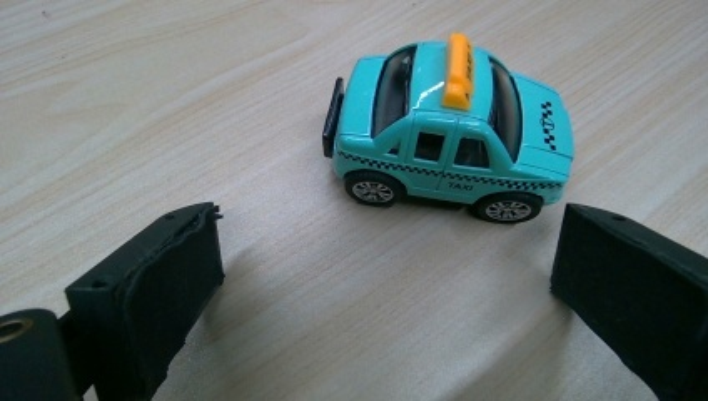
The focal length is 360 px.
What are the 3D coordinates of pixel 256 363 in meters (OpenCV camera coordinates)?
(-0.024, 0.041, 0.090)

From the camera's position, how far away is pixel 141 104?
12.7cm

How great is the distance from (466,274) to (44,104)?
154mm

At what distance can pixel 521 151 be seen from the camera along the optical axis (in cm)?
9.1

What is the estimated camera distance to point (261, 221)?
0.352ft

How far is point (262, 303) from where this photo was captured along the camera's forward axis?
9.7 cm

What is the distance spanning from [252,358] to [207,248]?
0.03 m

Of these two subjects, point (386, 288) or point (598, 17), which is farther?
point (598, 17)

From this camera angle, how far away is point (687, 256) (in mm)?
62

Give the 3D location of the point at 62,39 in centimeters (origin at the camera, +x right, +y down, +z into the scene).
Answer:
(-11.6, -6.4, 14.3)

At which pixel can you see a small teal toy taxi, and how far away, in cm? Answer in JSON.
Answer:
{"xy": [451, 126], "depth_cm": 8.6}

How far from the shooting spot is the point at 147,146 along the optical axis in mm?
119

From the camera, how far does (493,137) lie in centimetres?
8.7

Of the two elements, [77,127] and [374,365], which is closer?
[374,365]

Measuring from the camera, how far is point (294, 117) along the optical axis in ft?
0.41

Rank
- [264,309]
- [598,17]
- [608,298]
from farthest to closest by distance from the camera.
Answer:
[598,17]
[264,309]
[608,298]

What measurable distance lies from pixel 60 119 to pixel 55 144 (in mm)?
11

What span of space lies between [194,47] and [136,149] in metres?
0.05
